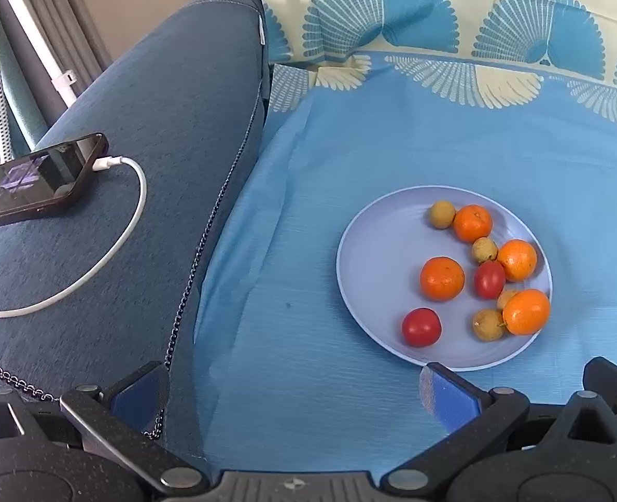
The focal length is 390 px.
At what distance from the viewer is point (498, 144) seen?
0.435 m

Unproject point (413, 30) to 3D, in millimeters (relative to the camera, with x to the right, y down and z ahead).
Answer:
(170, -357, 535)

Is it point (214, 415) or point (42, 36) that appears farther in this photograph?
point (42, 36)

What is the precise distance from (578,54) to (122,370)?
2.555 feet

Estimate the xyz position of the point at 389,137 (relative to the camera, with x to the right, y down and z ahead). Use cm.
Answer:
(10.1, -14.2, 46.1)

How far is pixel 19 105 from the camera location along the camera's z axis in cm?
56.3

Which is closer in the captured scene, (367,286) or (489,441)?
(489,441)

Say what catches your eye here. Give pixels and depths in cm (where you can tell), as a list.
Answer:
- patterned cloth [464, 44]: 53.2 cm
- phone [29, 182]: 23.5 cm
- white cable [101, 263]
- pale blue plate [369, 258]: 34.4 cm

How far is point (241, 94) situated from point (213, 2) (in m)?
0.229

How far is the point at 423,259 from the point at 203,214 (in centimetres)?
20.9

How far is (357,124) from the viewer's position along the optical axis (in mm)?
481

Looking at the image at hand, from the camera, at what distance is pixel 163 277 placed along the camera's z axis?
28.5cm

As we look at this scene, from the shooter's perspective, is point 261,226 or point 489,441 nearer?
point 489,441

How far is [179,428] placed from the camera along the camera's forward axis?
0.820 ft

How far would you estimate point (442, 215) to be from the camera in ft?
1.164

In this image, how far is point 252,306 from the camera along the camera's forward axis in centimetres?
33.8

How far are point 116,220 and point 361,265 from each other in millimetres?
206

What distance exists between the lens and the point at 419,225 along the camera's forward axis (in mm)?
365
